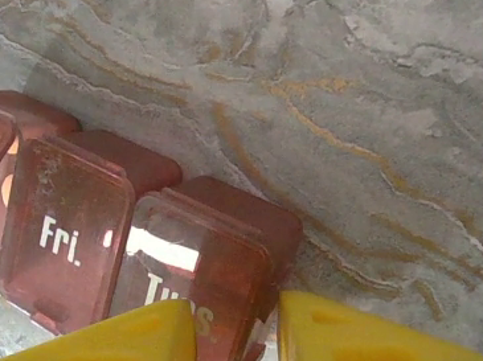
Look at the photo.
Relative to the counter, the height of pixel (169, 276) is 0.023 meters.
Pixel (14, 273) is 0.023 meters above the counter.
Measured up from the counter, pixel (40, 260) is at 0.023 meters.
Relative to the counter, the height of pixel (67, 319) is 0.023 meters.
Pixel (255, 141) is 0.000 meters above the counter.
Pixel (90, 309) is 0.023 meters above the counter.
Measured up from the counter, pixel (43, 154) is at 0.022 meters.
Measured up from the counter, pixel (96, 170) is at 0.021 meters.
